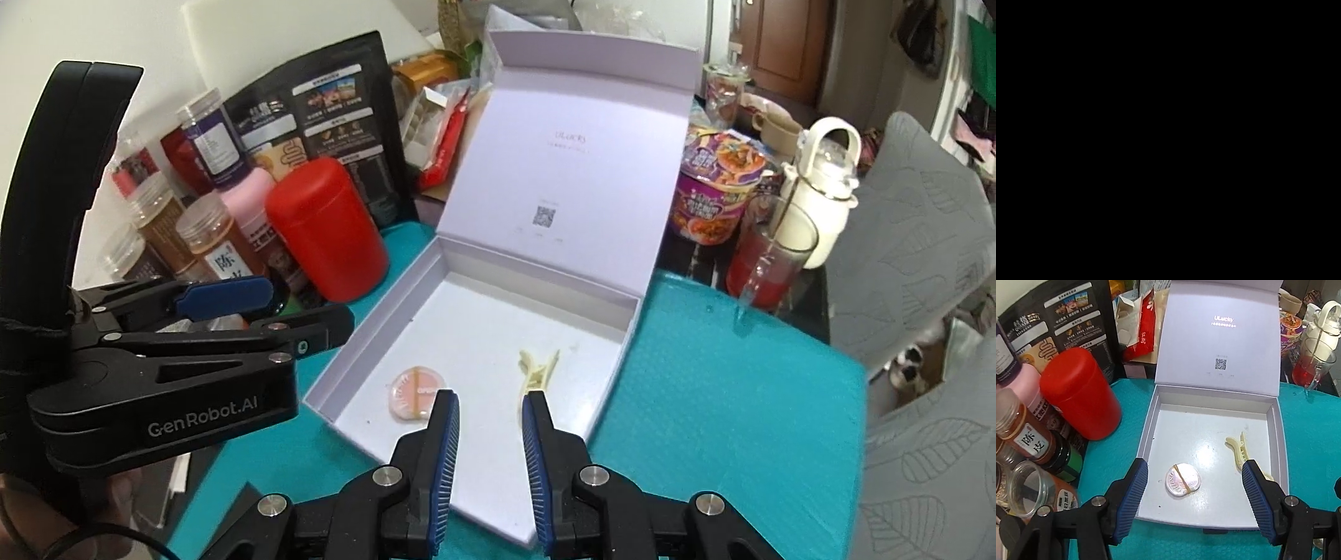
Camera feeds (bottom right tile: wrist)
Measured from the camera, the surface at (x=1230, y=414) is 36.4 centimetres away.
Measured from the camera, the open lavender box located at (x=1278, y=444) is 28.8 centimetres away.
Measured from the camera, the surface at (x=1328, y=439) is 30.8 centimetres away.
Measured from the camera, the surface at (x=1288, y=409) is 35.5 centimetres away.
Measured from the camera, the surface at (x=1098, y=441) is 36.2 centimetres away.
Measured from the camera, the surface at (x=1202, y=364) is 32.7 centimetres away.
